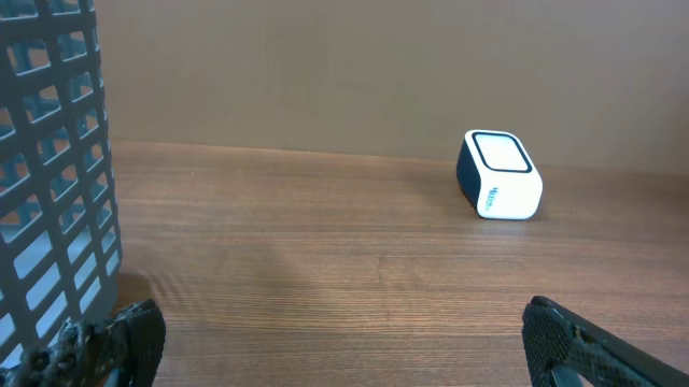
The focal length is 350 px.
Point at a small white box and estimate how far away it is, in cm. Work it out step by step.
Pixel: (501, 183)
Endpoints: (457, 174), (538, 174)
Size in pixels = 538 - 457 = 81 px
Physical size: about 11.2 cm
Distance from the camera = focal length * physical size / size in pixels = 350 * 11.2 / 81 = 48.4 cm
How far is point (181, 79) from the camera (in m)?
0.549
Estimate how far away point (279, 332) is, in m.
0.291
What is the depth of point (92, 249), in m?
0.238
